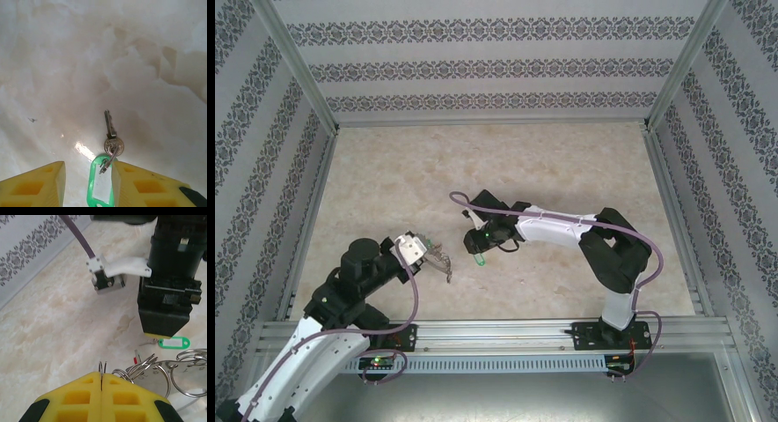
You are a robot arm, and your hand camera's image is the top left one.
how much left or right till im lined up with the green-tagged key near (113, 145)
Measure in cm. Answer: 1.9 centimeters right
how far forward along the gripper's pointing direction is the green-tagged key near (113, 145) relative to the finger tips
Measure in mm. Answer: 32 millimeters
